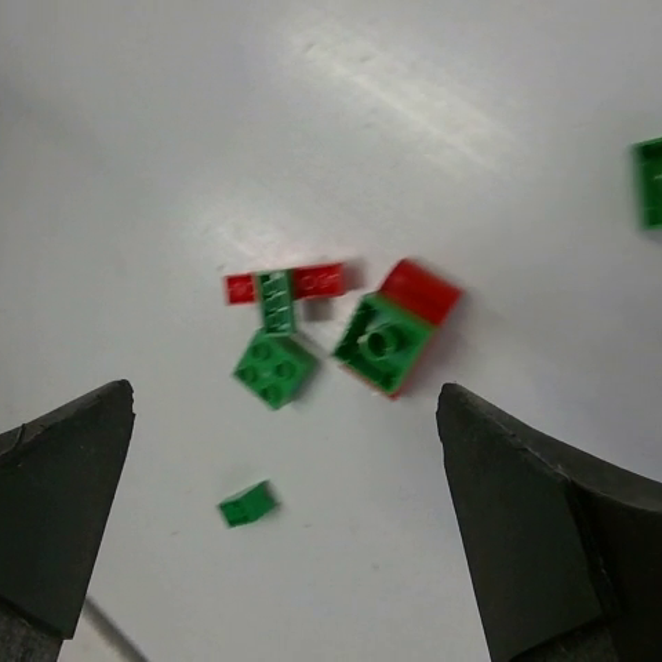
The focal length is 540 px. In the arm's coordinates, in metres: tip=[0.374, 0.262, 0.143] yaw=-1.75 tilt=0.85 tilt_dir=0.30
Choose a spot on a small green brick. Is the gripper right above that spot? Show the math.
Small green brick: at (273, 286)
Where the gripper would land: (388, 345)
Offset right in the picture ≈ -0.063 m
Offset up in the picture ≈ 0.022 m
Picture right, in the arm's axes = (cos(yaw), sin(yaw)) = (cos(-1.75), sin(-1.75)) = (-0.178, -0.984)
Picture up, in the arm's axes = (-sin(yaw), cos(yaw)) = (0.984, -0.178)
Move = offset right * picture right + offset up * picture up = -0.063 * (-0.178, -0.984) + 0.022 * (0.984, -0.178) = (0.033, 0.058) m
Target = tip + move = (0.374, 0.262) + (0.033, 0.058) = (0.407, 0.320) m
Distance to move = sqrt(0.033^2 + 0.058^2) = 0.067 m
Lined up (within 0.02 m)? 0.067 >= 0.02, so no
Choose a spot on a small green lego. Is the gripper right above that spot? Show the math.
Small green lego: at (246, 506)
Where the gripper would land: (388, 345)
Offset right in the picture ≈ -0.089 m
Offset up in the picture ≈ -0.103 m
Picture right, in the arm's axes = (cos(yaw), sin(yaw)) = (cos(-1.75), sin(-1.75)) = (-0.178, -0.984)
Picture up, in the arm's axes = (-sin(yaw), cos(yaw)) = (0.984, -0.178)
Move = offset right * picture right + offset up * picture up = -0.089 * (-0.178, -0.984) + (-0.103) * (0.984, -0.178) = (-0.086, 0.106) m
Target = tip + move = (0.374, 0.262) + (-0.086, 0.106) = (0.288, 0.368) m
Distance to move = sqrt((-0.086)^2 + 0.106^2) = 0.136 m
Lined up (within 0.02 m)? 0.136 >= 0.02, so no
